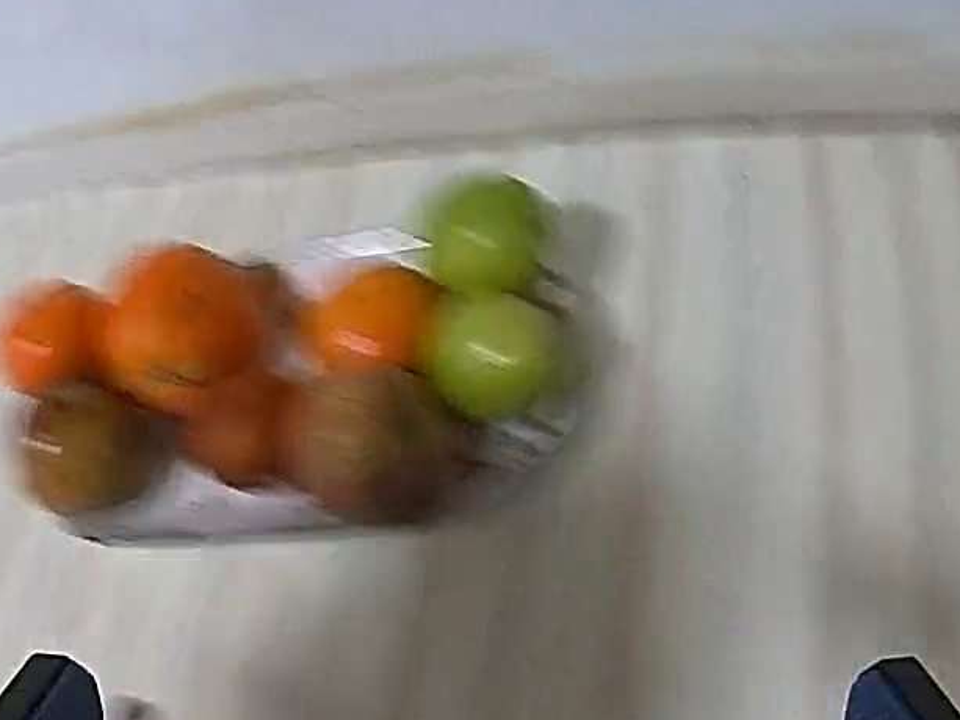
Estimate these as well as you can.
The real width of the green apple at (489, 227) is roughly 53 mm.
